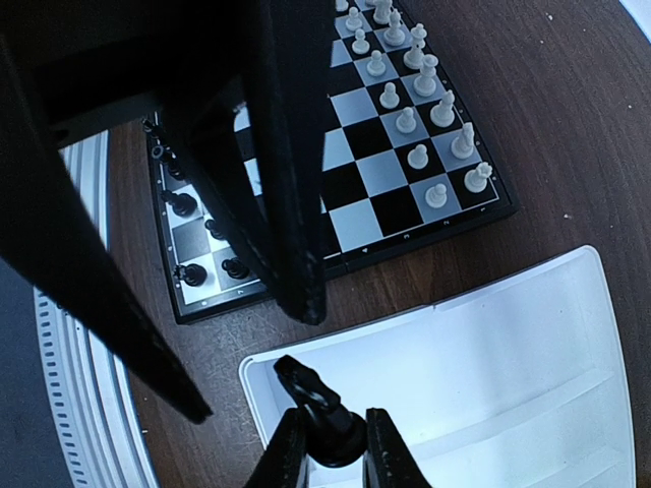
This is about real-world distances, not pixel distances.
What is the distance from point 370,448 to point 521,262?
0.223 metres

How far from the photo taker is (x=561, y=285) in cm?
23.3

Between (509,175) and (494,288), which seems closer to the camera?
(494,288)

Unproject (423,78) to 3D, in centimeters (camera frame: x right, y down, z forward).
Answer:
(7.6, -13.3, 25.4)

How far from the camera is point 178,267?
230 millimetres

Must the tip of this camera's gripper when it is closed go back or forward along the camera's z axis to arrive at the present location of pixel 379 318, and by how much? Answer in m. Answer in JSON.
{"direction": "forward", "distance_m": 0.157}

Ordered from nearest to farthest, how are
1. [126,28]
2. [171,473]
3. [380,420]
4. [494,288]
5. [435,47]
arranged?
[126,28] → [380,420] → [494,288] → [171,473] → [435,47]

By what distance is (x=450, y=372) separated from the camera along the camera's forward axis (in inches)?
9.13

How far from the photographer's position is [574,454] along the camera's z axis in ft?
0.664

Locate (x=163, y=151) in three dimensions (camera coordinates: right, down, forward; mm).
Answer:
(-138, -74, 257)

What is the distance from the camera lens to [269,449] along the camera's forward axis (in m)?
0.069

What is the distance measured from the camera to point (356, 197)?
0.252 metres

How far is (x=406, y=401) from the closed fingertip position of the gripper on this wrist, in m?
0.162

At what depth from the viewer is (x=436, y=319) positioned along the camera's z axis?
0.241 m

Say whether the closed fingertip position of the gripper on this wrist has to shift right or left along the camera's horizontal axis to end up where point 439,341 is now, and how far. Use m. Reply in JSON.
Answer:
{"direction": "right", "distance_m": 0.079}

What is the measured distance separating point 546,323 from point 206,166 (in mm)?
261

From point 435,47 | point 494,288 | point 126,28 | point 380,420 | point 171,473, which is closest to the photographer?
point 126,28

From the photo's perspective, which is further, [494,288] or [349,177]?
[349,177]

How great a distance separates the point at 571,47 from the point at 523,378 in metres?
0.349

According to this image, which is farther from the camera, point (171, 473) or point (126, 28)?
point (171, 473)

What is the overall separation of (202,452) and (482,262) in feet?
0.912

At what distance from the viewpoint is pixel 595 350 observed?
21.8 cm

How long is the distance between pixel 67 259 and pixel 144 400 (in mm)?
288

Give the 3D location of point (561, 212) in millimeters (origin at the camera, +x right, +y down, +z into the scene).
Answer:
(197, -24, 248)

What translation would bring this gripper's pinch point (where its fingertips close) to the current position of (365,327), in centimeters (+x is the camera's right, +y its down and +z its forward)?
(2.0, -0.1, 11.8)

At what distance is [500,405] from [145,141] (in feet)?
1.305

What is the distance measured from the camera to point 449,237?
0.248 m
